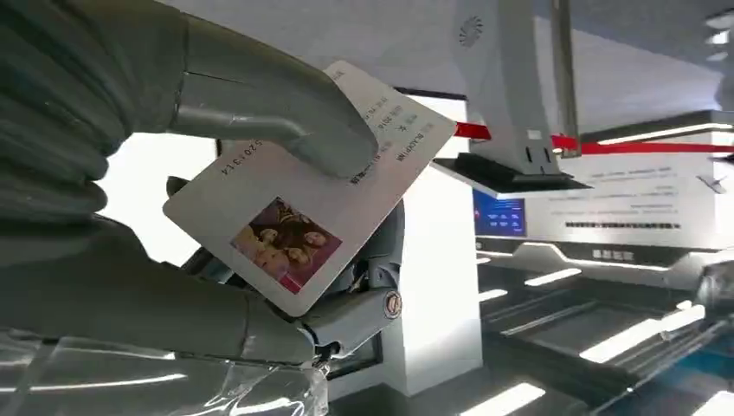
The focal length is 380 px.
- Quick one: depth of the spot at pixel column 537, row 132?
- 112.4 cm.
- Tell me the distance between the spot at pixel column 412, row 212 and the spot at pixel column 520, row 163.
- Best guess: 201.4 cm.
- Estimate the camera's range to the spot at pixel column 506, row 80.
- Estimated at 109.3 cm.
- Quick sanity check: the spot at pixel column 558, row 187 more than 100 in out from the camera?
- No.
